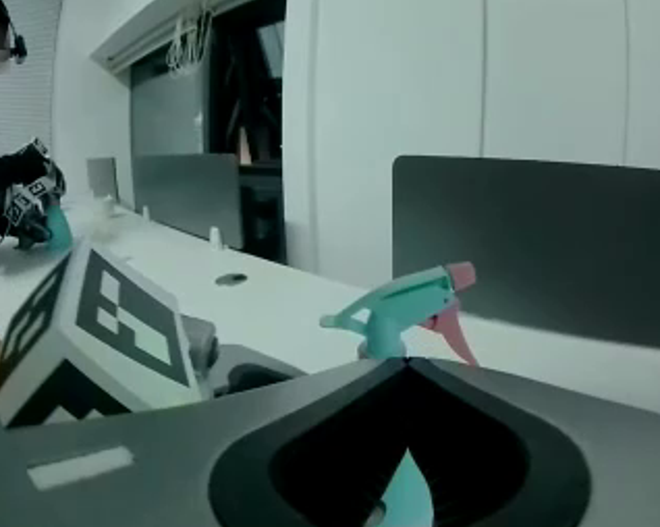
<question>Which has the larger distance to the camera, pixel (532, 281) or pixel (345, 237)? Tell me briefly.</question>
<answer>It's pixel (345, 237).</answer>
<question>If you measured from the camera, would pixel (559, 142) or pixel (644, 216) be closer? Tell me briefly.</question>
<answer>Should be pixel (644, 216).</answer>
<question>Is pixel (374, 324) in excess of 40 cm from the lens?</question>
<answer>no</answer>
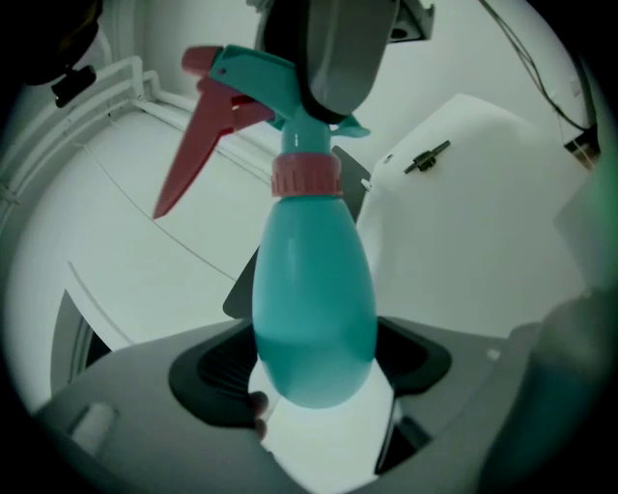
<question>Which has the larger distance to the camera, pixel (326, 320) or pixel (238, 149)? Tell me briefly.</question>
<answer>It's pixel (238, 149).</answer>
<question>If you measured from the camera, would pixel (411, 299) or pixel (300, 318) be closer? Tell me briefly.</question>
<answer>Should be pixel (300, 318).</answer>
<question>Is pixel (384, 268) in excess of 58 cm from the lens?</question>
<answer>no</answer>
